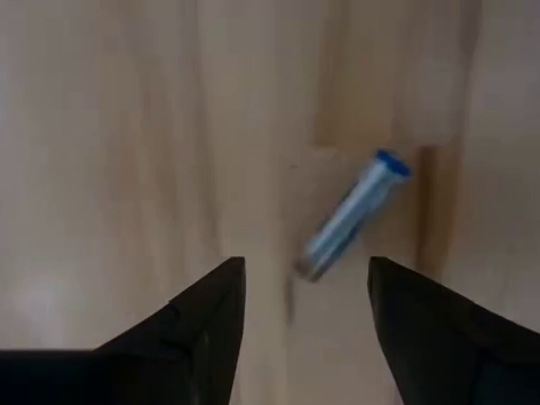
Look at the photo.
sideways alignment to the silvery battery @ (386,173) = 2.0 cm to the right
depth at the silvery battery = 9.6 cm
